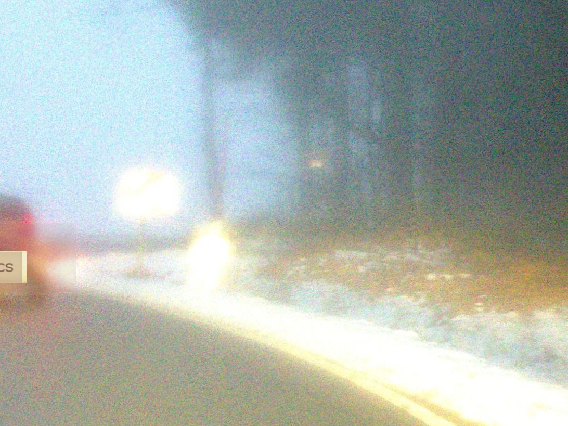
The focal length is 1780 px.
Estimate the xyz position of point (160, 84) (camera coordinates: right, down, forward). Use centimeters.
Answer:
(-174, -181, 2527)

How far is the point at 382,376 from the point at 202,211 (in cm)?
1232

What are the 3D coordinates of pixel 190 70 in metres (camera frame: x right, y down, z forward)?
(-1.33, -2.01, 25.33)

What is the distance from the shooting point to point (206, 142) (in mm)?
25324

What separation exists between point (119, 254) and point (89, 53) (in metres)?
2.84

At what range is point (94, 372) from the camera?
14.5 metres

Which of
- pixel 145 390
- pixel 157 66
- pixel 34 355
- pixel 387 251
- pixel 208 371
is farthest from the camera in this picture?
pixel 387 251

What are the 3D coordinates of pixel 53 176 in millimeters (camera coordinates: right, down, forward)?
(-3232, -505, 25163)

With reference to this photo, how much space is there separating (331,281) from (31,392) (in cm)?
1425

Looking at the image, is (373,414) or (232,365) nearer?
(373,414)

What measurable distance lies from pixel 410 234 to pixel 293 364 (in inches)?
731

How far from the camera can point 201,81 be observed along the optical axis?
25.3 m

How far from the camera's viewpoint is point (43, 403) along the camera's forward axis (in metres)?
12.5

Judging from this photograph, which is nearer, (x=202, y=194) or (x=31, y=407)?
(x=31, y=407)

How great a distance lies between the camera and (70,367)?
14.7 metres

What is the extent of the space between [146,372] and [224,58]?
38.0 ft

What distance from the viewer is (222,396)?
12.7 m

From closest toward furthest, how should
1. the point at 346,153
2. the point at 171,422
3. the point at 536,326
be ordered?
1. the point at 171,422
2. the point at 536,326
3. the point at 346,153

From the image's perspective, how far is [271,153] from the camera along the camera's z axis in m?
25.4

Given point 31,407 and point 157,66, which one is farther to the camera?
point 157,66

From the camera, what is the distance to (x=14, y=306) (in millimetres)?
20752

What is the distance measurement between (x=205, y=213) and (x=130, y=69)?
2.26 m

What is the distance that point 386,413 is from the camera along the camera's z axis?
11.5m
